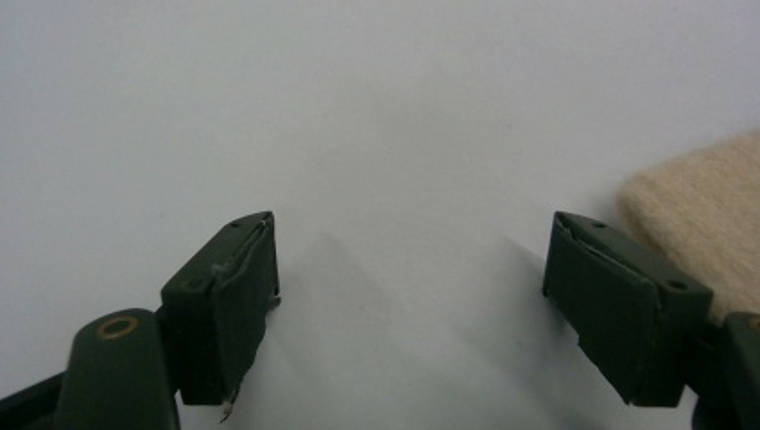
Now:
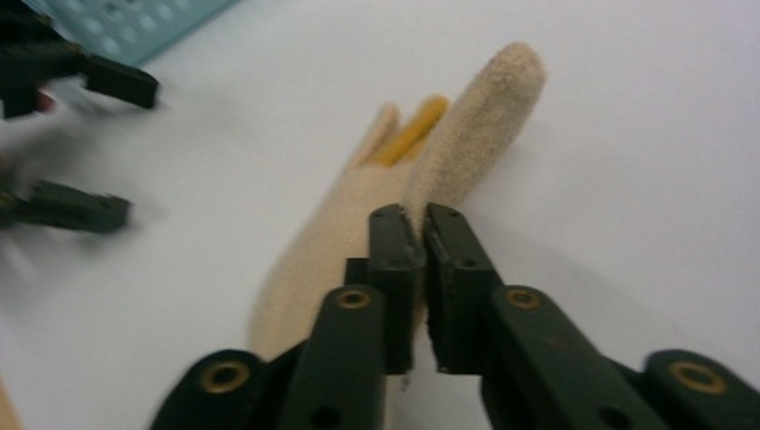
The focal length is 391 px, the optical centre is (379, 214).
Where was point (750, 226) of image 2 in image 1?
[596, 52]
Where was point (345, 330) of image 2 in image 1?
on the gripper
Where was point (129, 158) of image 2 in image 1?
out of view
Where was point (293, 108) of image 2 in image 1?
out of view
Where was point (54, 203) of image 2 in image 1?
moved
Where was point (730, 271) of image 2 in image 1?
[571, 84]
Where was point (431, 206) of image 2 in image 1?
moved
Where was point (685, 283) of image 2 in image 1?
[529, 92]
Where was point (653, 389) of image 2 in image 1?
on the gripper
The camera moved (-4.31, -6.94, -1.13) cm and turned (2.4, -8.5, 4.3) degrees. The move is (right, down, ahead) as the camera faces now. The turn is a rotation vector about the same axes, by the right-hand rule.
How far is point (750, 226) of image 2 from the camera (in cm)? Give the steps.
Match in image 1: (596, 52)
Lens distortion: small
With the camera's turn undone = (596, 52) rotated by (-2.4, 8.5, -4.3) degrees = (660, 37)
Shift in y = 37 − 226 = -189 px
Pixels from centre = 37 − 214 = -177 px
Depth = (focal length × move down − pixels from centre × move ahead) / shift = (391 × (-6.94) − (-177) × (-1.13)) / (-189) = (-2713.54 − 200.01) / (-189) = -2913.55 / (-189) = 15.4 cm
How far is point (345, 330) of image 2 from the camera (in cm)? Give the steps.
Match in image 1: it moves with the camera, so can't triangulate
Depth by eye ≈ 6.3 cm
